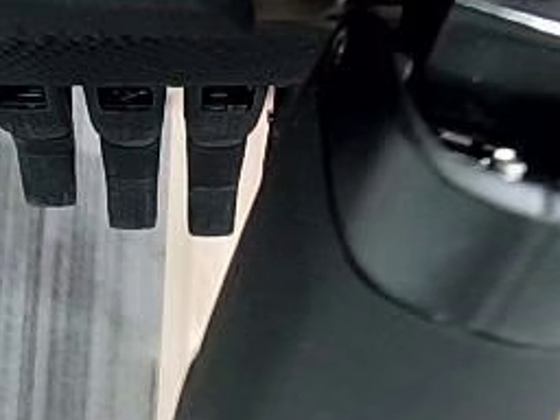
> What depth would a depth sensor at the camera report for the spot at (152, 53)? I need it in inches. No need to be exact.
3 in
> What depth would a depth sensor at the camera report for the spot at (64, 248)? I need it in inches. No need to be exact.
26 in
> What depth would a depth sensor at the camera report for the spot at (195, 370)? I need it in inches. No need to be exact.
3 in
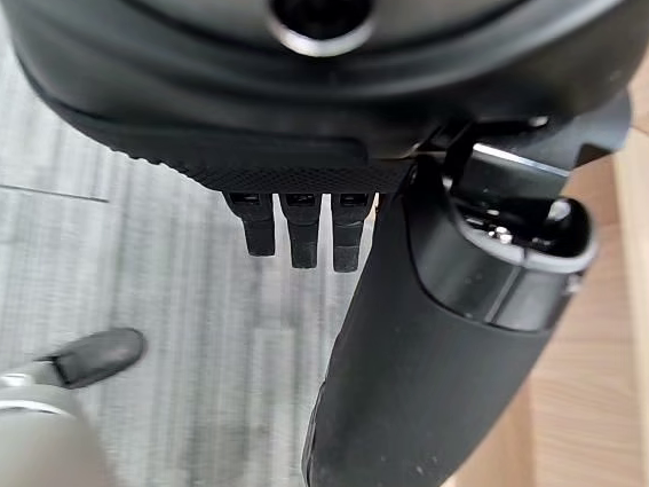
> What depth would a depth sensor at the camera report for the spot at (97, 301)? I need it in inches. No need to be exact.
21 in
> What depth would a depth sensor at the camera report for the spot at (167, 188)? I need it in inches. No need to be exact.
24 in
> What depth would a depth sensor at the camera report for the spot at (220, 453)? I need it in inches. No need to be exact.
22 in
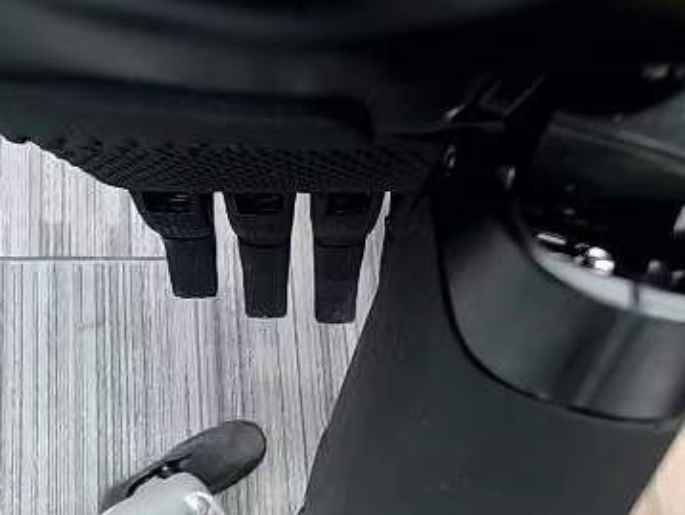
> What depth would a depth sensor at the camera report for the spot at (64, 190)? I need it in inches. No need to be exact.
27 in
> What depth would a depth sensor at the camera report for the spot at (242, 133)? I need it in inches. No need to be exact.
3 in
> What depth would a depth sensor at the camera report for the spot at (66, 483)? I need it in inches. No need to be exact.
23 in
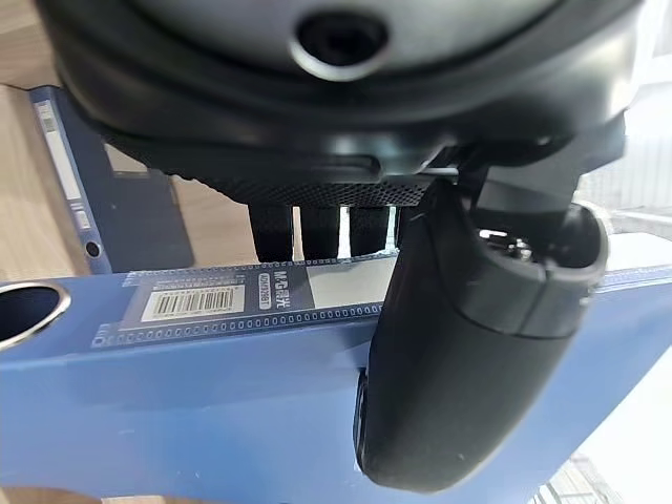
> What depth would a depth sensor at the camera report for the spot at (554, 383)? I need it in inches. No need to be exact.
5 in
> What depth would a depth sensor at the camera report for the spot at (613, 258)? I need it in inches. No need to be exact.
5 in
> What depth would a depth sensor at the camera report for the spot at (40, 83)? I need it in inches. No need to be exact.
15 in
